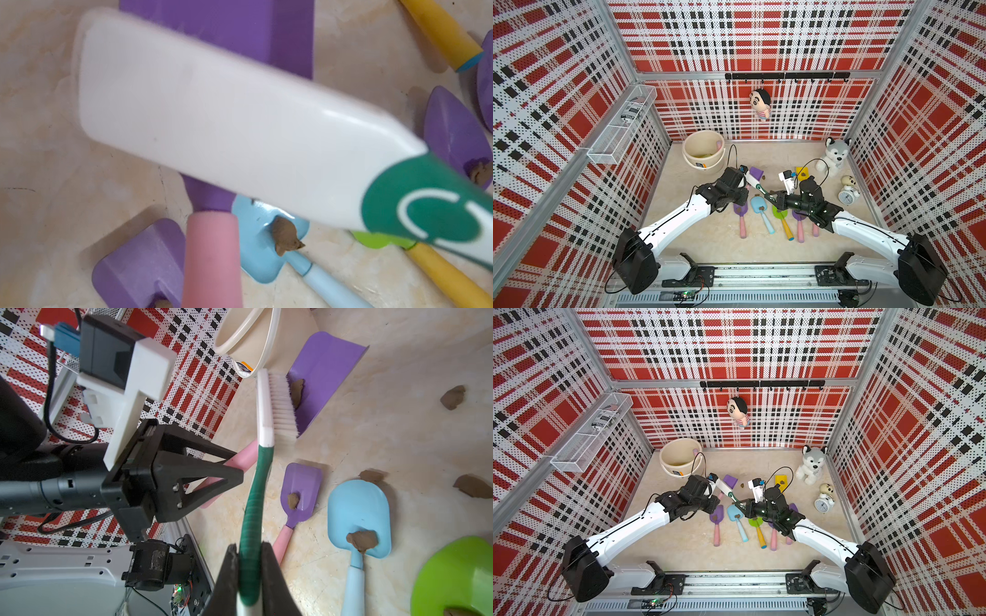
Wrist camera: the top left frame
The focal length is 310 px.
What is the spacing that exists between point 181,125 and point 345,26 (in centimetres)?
30.3

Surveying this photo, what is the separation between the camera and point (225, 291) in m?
0.090

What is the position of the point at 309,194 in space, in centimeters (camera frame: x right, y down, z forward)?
(1.6, 1.0, 8.5)

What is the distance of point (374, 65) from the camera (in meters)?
0.331

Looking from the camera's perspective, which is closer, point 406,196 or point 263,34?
point 406,196

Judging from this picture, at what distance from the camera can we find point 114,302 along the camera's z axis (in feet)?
0.683

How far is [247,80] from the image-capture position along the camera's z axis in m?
0.073

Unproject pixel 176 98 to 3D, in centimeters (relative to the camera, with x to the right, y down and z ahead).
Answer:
(-1.8, -1.3, 7.6)

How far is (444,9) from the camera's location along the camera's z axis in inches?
13.19

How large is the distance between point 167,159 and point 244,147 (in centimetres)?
2.2

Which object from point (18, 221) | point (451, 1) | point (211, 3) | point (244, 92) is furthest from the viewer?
point (451, 1)

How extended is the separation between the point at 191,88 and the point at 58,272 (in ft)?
0.727

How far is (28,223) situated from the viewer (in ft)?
0.731

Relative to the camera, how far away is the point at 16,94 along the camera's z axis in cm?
24.5

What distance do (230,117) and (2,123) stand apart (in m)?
0.257

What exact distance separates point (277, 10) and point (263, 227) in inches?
6.95

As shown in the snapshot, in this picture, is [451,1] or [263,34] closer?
[263,34]

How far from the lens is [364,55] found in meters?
0.331

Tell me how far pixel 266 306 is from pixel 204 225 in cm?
18.1

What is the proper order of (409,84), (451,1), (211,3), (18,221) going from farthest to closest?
(451,1) → (409,84) → (18,221) → (211,3)

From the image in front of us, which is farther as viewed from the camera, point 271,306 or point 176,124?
point 271,306

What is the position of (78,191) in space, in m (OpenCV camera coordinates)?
(-0.139, 0.030, 0.237)

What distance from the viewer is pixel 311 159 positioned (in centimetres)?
8.0
